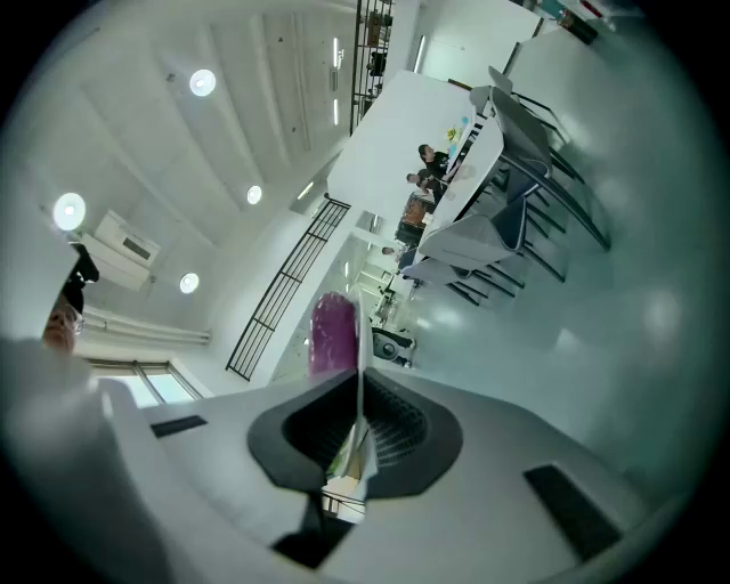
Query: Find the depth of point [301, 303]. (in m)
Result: 4.895 meters
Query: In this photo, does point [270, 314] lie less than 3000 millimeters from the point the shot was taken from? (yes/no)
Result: no
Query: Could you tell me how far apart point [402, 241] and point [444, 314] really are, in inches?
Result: 135.0 inches
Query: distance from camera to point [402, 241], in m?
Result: 5.223 meters
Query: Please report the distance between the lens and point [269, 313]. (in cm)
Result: 482.2 centimeters
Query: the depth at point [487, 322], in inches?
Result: 51.6 inches
